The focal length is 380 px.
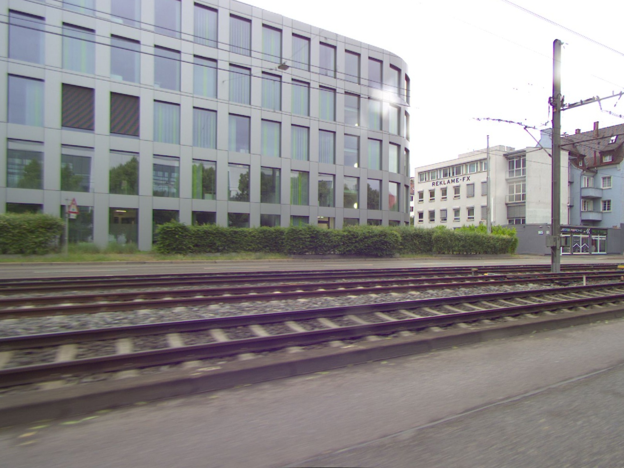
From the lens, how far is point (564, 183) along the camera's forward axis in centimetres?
4870

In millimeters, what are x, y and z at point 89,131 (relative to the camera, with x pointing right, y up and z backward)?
(-13673, 6076, -24319)

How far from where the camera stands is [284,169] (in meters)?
30.5

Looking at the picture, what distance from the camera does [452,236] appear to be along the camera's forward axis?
28.3 meters

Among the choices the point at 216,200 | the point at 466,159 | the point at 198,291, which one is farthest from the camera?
the point at 466,159

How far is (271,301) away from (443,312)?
3484mm

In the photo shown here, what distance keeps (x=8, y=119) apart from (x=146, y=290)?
2035cm

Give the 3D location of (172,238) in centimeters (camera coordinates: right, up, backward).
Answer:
(-756, -23, -2124)

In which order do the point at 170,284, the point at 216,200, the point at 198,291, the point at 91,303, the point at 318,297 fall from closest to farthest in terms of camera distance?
the point at 91,303
the point at 318,297
the point at 198,291
the point at 170,284
the point at 216,200

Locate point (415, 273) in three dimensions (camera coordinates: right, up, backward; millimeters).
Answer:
(4102, -1492, -14942)

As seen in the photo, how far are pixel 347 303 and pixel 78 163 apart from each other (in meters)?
22.7

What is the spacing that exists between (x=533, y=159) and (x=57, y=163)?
4901cm

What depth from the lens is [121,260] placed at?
60.6 feet

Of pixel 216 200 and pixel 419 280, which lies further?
pixel 216 200

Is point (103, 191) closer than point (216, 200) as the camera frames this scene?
Yes

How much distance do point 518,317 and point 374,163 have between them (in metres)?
29.6

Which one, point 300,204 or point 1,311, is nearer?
point 1,311

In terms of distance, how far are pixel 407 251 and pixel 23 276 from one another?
2215 centimetres

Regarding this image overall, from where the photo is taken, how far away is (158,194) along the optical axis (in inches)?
1030

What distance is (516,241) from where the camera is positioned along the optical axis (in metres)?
43.4

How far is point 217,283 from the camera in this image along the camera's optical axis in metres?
10.8

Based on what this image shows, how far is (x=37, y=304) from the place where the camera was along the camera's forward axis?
6818mm

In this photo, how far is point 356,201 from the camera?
33.9 metres
